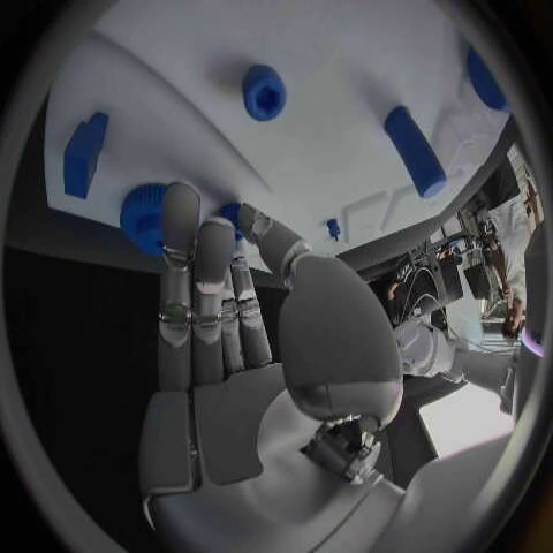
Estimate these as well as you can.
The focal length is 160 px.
* **the spot at pixel 320,135 z distance from camera:** 6.7 centimetres
* **distant one of the spot at pixel 393,188, the spot at pixel 254,133:** the spot at pixel 393,188
* **deeper of the spot at pixel 347,198 and the spot at pixel 179,177:** the spot at pixel 347,198
* **straight-line distance the spot at pixel 320,135 to the spot at pixel 202,189:** 7.9 centimetres
* **shallower of the spot at pixel 226,107 and the spot at pixel 202,189:** the spot at pixel 226,107
